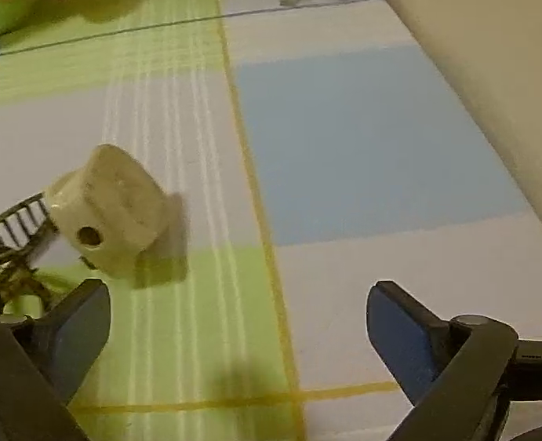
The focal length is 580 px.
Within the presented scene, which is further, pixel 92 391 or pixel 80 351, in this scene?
pixel 92 391

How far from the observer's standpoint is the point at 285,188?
265 mm

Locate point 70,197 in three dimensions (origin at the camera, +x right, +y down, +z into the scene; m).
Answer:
(-0.074, -0.008, 0.209)

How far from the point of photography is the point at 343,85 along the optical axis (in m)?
0.319

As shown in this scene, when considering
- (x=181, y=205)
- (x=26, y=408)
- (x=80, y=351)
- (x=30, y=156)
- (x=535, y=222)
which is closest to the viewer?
(x=26, y=408)

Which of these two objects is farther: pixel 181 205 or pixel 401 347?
pixel 181 205

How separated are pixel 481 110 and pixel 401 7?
0.126m

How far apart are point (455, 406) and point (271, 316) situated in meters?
0.148

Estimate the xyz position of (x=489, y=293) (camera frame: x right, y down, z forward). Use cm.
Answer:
(8.4, 2.9, 21.4)

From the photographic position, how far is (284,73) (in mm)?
334

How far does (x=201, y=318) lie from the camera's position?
220 millimetres

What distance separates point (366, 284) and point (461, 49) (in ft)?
0.500

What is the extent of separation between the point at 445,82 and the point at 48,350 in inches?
10.78

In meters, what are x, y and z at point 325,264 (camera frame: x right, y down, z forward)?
(0.022, 0.017, 0.233)

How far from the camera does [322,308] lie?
0.218 metres

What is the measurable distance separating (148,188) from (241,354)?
0.266ft

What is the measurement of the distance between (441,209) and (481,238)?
0.91 inches

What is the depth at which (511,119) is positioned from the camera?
25.9 cm

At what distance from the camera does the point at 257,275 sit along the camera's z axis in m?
0.233

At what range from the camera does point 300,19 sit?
1.237 ft

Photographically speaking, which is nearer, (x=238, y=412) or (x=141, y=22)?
(x=238, y=412)

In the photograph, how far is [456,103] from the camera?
0.299m

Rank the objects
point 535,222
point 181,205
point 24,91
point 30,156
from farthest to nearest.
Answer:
point 24,91, point 30,156, point 181,205, point 535,222
